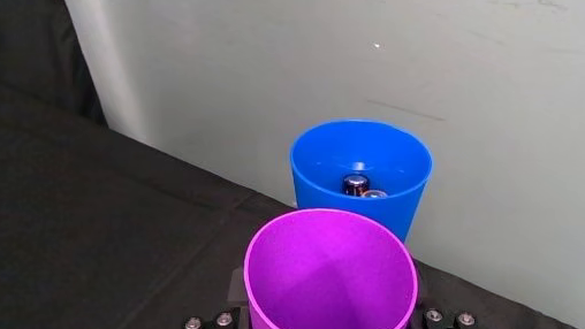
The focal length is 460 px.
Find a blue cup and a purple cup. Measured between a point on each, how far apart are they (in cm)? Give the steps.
Blue cup: at (331, 151), depth ~ 23.3 cm
Purple cup: at (331, 277), depth ~ 14.8 cm
Difference across the image ~ 3.9 cm
Depth difference = 23.3 - 14.8 = 8.5 cm
Distance = sqrt(difference across the image**2 + depth difference**2) = sqrt(3.9**2 + 8.5**2) = 9.4 cm
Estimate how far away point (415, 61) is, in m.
0.616
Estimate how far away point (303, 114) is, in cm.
77.3
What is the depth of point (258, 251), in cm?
13.1
